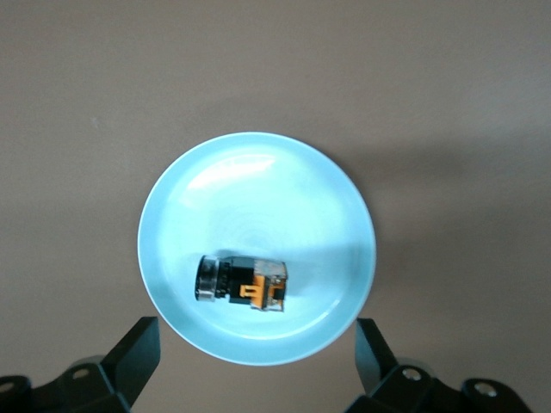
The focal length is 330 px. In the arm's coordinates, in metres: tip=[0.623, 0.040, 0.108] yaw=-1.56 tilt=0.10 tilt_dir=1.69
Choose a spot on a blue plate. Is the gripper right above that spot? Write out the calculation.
Blue plate: pixel (259, 172)
Going straight down, the gripper lands at: (274, 285)
Gap right in the picture ≈ -0.013 m
Gap up in the picture ≈ 0.082 m
Picture right, in the arm's axes = (cos(yaw), sin(yaw)) = (cos(-1.56), sin(-1.56)) = (0.011, -1.000)
Picture up, in the arm's axes = (-sin(yaw), cos(yaw)) = (1.000, 0.011)
Move = gap right × picture right + gap up × picture up = -0.013 × (0.011, -1.000) + 0.082 × (1.000, 0.011) = (0.082, 0.014) m
New position = tip + move = (0.623, 0.040) + (0.082, 0.014) = (0.705, 0.054) m
Distance to move = √(0.082² + 0.014²) = 0.083 m
Lined up (within 0.02 m)? 0.083 ≥ 0.02, so no
